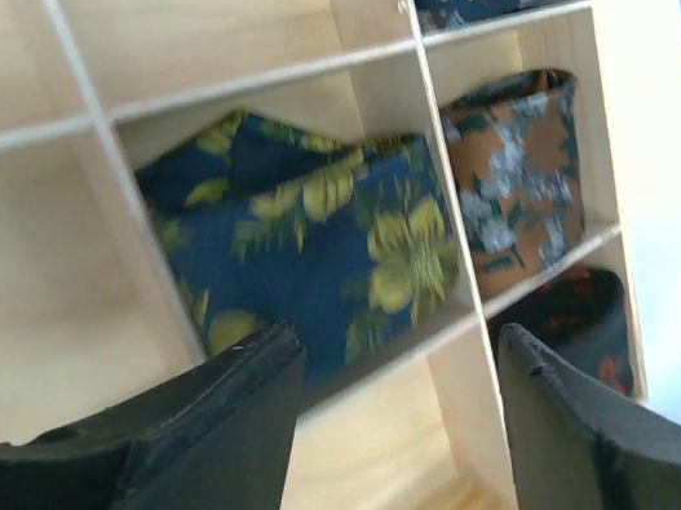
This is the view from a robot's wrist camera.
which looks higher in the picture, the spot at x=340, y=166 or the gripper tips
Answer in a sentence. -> The spot at x=340, y=166 is higher in the picture.
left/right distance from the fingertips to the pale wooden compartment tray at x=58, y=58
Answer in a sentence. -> The off-center distance of the pale wooden compartment tray at x=58, y=58 from the gripper centerline is 8.8 cm left.
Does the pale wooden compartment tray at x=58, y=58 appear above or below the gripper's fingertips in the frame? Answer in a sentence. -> The pale wooden compartment tray at x=58, y=58 appears above the gripper's fingertips in the frame.
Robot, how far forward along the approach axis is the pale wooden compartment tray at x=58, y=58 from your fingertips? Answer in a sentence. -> Along where the gripper points, the separation between its tips and the pale wooden compartment tray at x=58, y=58 is 5.0 cm.
